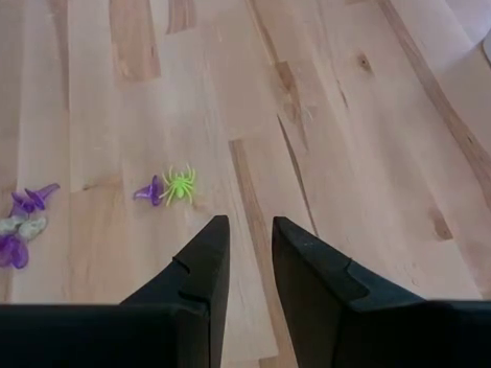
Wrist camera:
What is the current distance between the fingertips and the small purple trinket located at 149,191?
About 16.5 centimetres
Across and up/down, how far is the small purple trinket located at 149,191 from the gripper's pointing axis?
6.8 centimetres left, then 4.6 centimetres down
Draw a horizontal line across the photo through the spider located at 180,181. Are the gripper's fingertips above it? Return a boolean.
False
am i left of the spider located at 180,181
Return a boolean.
False
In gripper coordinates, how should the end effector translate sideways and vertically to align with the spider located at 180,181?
4.5 centimetres left, then 3.9 centimetres down
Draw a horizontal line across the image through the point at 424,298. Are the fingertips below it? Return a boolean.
False
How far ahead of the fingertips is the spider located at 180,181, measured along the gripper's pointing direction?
About 14.7 centimetres
